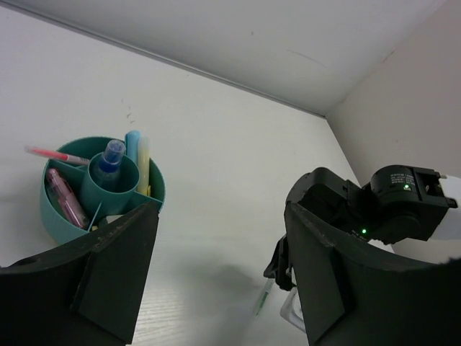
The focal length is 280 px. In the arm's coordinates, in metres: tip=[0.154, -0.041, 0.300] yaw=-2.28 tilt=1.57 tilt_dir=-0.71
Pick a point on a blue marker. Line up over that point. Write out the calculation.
Blue marker: at (132, 137)
Where the gripper would land: (98, 324)
Error right in the image: about -0.039 m (as if seen from straight overhead; perspective puts the point's pixel right of the landing spot)
Error up in the image: about 0.204 m
Image right, in the arm's axes = (cos(yaw), sin(yaw)) = (cos(-2.28), sin(-2.28)) = (-0.651, -0.759)
Image up, in the arm's axes = (-sin(yaw), cos(yaw)) = (0.759, -0.651)
Move = error right * image right + error up * image up = -0.039 * (-0.651, -0.759) + 0.204 * (0.759, -0.651) = (0.180, -0.103) m
Goal = tip + move = (0.154, -0.041) + (0.180, -0.103) = (0.334, -0.144) m
Length of the move = sqrt(0.180^2 + (-0.103)^2) = 0.207 m
Lined up to begin with (within 0.02 m)? 0.207 >= 0.02, so no
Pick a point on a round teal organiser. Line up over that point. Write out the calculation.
Round teal organiser: at (99, 203)
Where the gripper would land: (98, 324)
Error right in the image: about -0.048 m
Error up in the image: about 0.109 m
Image right, in the arm's axes = (cos(yaw), sin(yaw)) = (cos(-2.28), sin(-2.28)) = (-0.651, -0.759)
Image up, in the arm's axes = (-sin(yaw), cos(yaw)) = (0.759, -0.651)
Move = error right * image right + error up * image up = -0.048 * (-0.651, -0.759) + 0.109 * (0.759, -0.651) = (0.114, -0.035) m
Goal = tip + move = (0.154, -0.041) + (0.114, -0.035) = (0.268, -0.076) m
Length of the move = sqrt(0.114^2 + (-0.035)^2) = 0.119 m
Lined up to begin with (within 0.02 m)? 0.119 >= 0.02, so no
